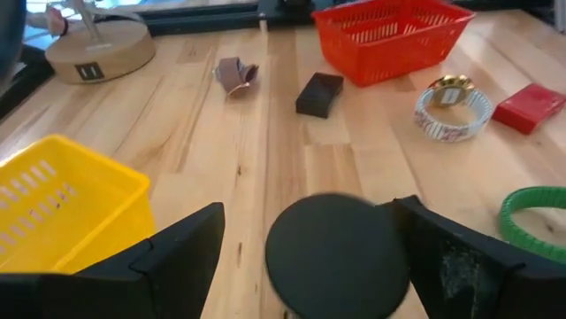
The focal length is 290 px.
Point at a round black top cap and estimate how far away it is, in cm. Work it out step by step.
Pixel: (339, 268)
Opposite edges: (265, 256), (403, 256)
Span in the image = 403 - 265 = 138 px
True span: about 4.3 cm
Depth = focal length * true span / span in the image = 290 * 4.3 / 138 = 9.0 cm
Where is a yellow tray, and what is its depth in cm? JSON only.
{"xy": [75, 211], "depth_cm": 23.0}
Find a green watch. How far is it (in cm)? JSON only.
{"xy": [541, 196], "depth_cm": 19.8}
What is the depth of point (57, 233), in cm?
21.8
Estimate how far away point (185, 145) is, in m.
0.284
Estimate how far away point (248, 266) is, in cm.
19.2
